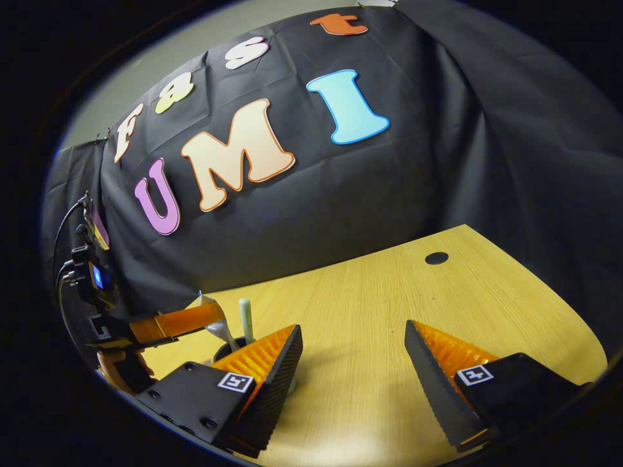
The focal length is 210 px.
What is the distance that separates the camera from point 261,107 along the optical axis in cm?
52.5

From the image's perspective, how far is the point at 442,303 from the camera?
9.82 inches

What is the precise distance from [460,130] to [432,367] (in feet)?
2.168

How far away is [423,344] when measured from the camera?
0.092m

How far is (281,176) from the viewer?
1.872 ft

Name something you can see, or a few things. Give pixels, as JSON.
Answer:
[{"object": "cup", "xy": [222, 353]}]

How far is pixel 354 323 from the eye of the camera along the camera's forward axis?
0.306 m

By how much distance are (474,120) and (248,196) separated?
74.2 cm

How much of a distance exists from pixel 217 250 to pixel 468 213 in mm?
827

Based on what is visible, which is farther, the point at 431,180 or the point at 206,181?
the point at 206,181

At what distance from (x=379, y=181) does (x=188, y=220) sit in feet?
2.189

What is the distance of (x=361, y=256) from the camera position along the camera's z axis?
585 millimetres

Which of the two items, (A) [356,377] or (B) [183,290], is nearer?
(A) [356,377]

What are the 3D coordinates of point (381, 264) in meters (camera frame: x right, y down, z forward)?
(0.160, 0.082, 0.455)

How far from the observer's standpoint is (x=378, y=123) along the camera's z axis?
1.555ft

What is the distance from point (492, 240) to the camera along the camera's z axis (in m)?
0.463

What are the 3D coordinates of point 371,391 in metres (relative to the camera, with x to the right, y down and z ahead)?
(0.056, 0.204, 0.165)

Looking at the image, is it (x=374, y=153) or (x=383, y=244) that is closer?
(x=374, y=153)
